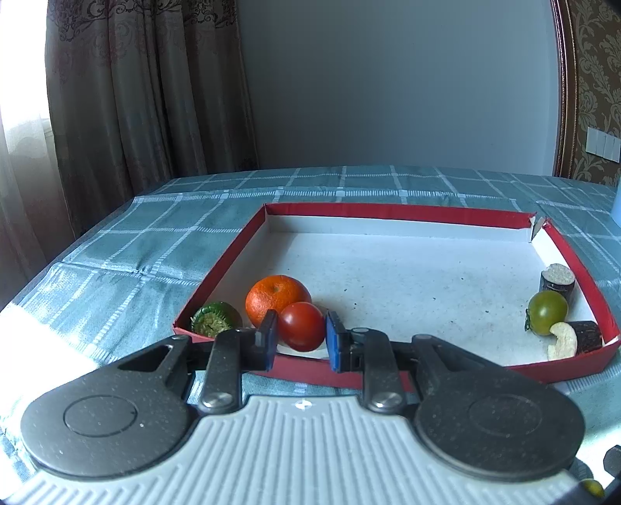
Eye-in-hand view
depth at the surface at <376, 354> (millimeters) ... 84
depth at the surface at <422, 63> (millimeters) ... 803
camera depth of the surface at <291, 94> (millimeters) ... 1054
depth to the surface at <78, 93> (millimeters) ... 532
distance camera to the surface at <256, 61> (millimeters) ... 1024
